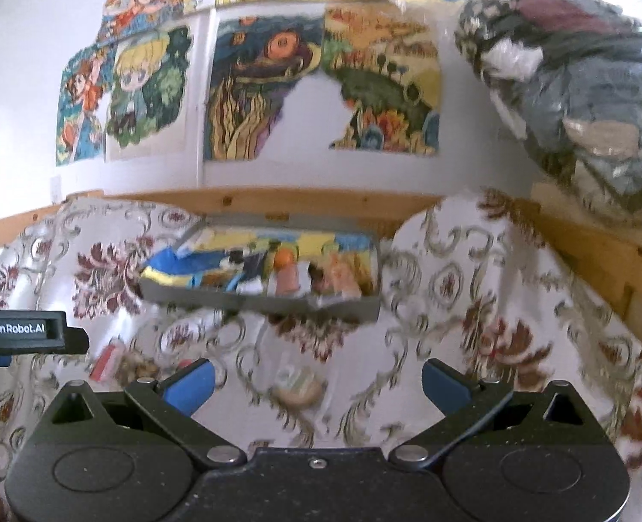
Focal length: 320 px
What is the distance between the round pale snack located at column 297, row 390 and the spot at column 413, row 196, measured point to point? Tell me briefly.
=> About 44.8 cm apart.
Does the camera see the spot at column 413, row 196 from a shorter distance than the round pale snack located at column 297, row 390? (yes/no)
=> No.
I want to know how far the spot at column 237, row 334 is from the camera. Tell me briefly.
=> 37.9 cm or so.
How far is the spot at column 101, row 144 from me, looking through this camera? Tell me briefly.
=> Maybe 68.8 cm.
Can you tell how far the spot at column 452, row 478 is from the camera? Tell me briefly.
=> 4.4 cm.
